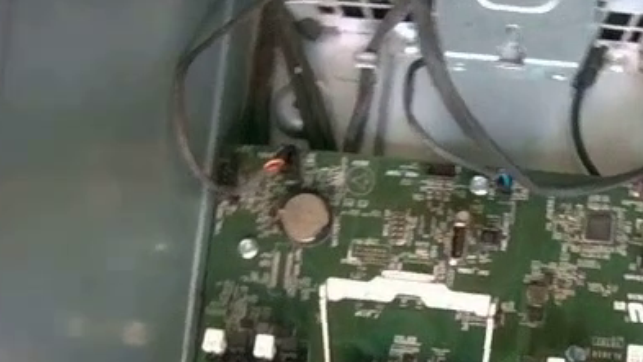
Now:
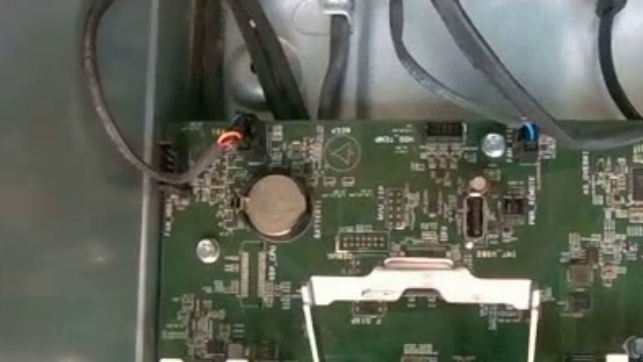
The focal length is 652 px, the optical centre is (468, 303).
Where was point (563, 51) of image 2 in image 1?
[543, 112]
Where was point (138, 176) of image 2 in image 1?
[199, 186]
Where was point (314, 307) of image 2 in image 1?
[328, 301]
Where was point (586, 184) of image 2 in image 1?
[549, 222]
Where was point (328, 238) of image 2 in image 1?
[342, 246]
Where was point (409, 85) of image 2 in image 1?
[416, 136]
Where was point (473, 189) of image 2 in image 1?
[459, 219]
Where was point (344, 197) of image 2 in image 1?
[358, 215]
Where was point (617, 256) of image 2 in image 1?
[568, 281]
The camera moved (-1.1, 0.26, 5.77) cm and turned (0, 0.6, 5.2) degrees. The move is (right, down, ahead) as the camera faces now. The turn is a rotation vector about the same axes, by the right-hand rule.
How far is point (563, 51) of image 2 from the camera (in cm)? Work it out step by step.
In image 1: (543, 112)
Lens distortion: small
Corrected for the turn = (543, 112) rotated by (0, -0.6, -5.2) degrees = (519, 106)
Parallax in y = 106 - 51 = 55 px
Pixels from centre = 106 - 303 = -197 px
Depth = (focal length * move down - pixels from centre * move ahead) / parallax = (652 * 0.26 - (-197) * 5.77) / 55 = (169.52 - (-1136.69)) / 55 = 1306.21 / 55 = 23.7 cm
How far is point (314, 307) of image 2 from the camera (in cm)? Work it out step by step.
In image 1: (328, 301)
Lens distortion: small
Corrected for the turn = (328, 301) rotated by (0, -0.6, -5.2) degrees = (321, 314)
Parallax in x = 321 - 314 = 7 px, too small to triangulate
Depth by eye ≈ 21.5 cm
